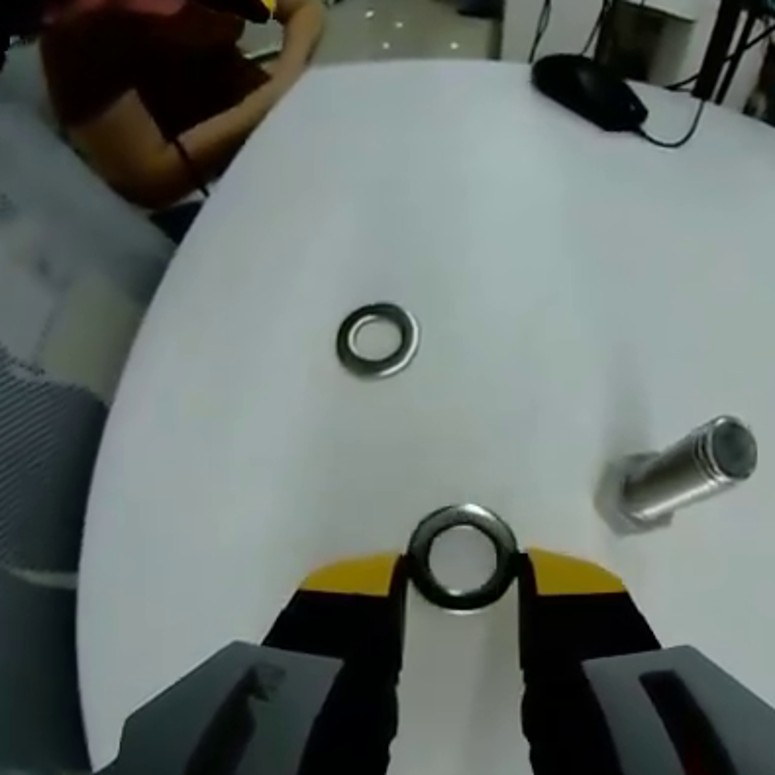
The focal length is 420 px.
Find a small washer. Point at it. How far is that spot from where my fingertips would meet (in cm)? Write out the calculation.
Where the fingertips would meet: at (462, 563), depth ≈ 12.5 cm
Small washer: at (391, 314), depth ≈ 18.3 cm
Forward = object depth − fingertip depth = 18.3 − 12.5 = 5.8 cm
Right of the fingertips ≈ -3.0 cm
Down from the fingertips ≈ -8.8 cm
Total distance = √(forward² + right² + down²) = √(5.8² + (-3.0)² + (-8.8)²) = 11.0 cm
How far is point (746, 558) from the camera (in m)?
0.131
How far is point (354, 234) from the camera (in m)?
0.208
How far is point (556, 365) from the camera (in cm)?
17.2
